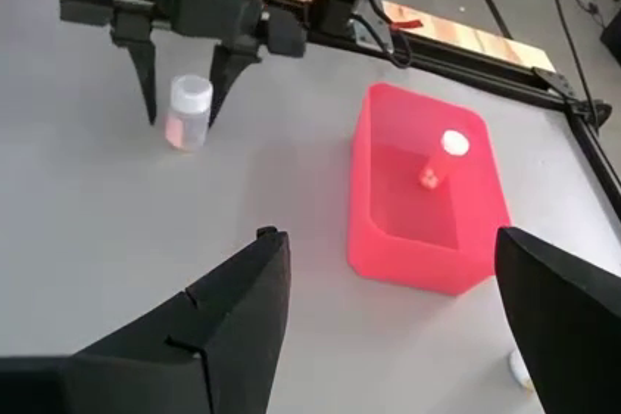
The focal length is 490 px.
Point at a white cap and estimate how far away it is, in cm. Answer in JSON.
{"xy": [190, 99], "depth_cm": 38.0}
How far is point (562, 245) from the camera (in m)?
0.501
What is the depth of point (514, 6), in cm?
334.8
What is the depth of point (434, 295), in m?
0.401
